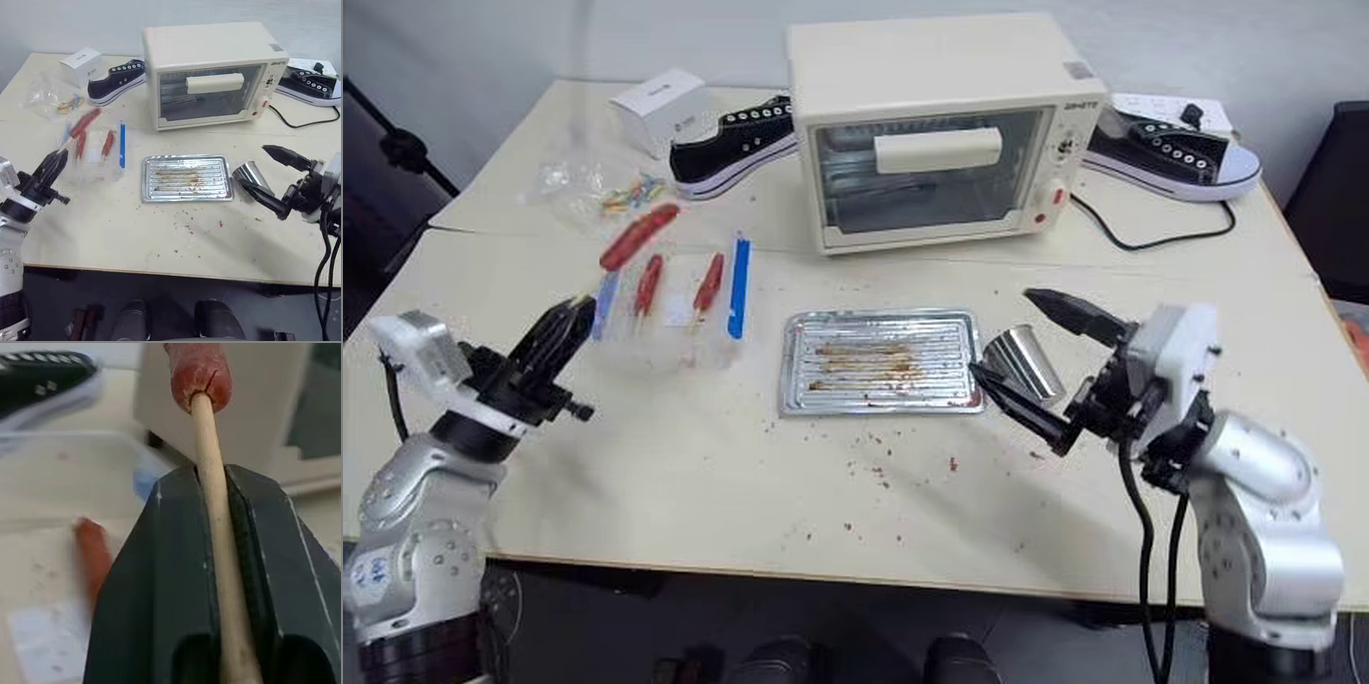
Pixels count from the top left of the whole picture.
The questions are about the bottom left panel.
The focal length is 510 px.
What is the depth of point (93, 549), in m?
0.295
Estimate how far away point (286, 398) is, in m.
0.352
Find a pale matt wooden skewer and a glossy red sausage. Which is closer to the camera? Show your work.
Pale matt wooden skewer: pixel (216, 516), depth ≈ 7.9 cm
Glossy red sausage: pixel (197, 359), depth ≈ 12.6 cm
Compare the depths: 7.9 < 12.6
Closer to the camera: pale matt wooden skewer
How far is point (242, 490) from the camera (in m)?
0.080
